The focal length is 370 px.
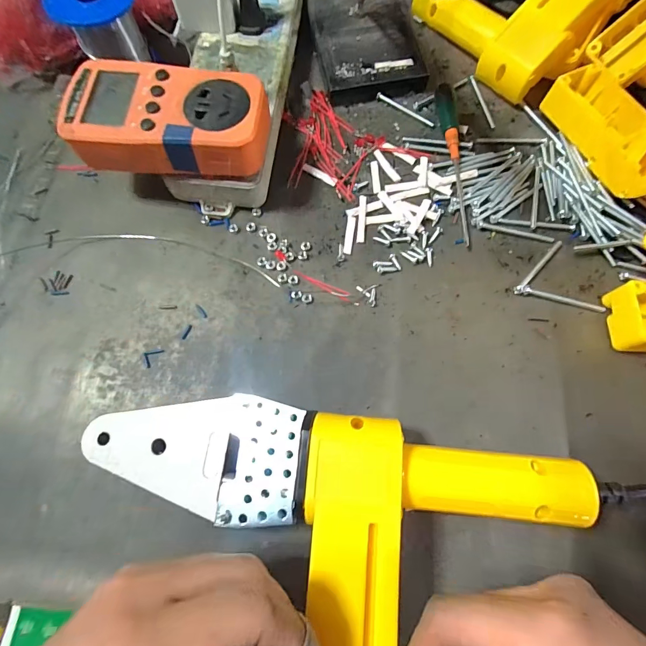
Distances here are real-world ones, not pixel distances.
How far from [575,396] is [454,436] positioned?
87 mm

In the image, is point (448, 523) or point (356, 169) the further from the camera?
point (356, 169)

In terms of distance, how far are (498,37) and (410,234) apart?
18.4 cm

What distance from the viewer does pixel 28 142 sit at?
0.308 metres

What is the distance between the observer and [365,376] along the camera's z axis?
0.249 m

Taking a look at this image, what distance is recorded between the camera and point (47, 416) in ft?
0.791

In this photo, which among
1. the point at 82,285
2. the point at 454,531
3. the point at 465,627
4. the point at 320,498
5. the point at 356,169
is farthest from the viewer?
the point at 356,169

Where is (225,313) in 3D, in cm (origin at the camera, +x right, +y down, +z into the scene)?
(-6.9, -0.7, 26.3)

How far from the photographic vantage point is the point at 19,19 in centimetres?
29.5

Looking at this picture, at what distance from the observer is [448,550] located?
0.220 metres

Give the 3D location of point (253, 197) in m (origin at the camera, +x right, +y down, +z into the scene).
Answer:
(-0.051, -0.092, 0.273)

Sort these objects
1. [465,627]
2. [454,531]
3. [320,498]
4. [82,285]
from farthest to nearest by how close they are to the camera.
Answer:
[82,285] → [454,531] → [320,498] → [465,627]

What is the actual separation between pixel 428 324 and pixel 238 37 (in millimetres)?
275

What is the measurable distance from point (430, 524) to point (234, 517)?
11.7 centimetres

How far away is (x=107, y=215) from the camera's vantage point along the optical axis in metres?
0.281

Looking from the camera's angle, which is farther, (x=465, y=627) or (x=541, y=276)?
(x=541, y=276)

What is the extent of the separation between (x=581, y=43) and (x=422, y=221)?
0.639ft

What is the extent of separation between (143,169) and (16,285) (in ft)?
0.420

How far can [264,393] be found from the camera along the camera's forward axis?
24.6 centimetres

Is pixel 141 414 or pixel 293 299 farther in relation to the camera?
pixel 293 299

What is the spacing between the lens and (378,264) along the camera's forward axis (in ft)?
0.900

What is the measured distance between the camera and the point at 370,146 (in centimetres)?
30.7

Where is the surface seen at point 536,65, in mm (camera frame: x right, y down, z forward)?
(166, -199, 288)
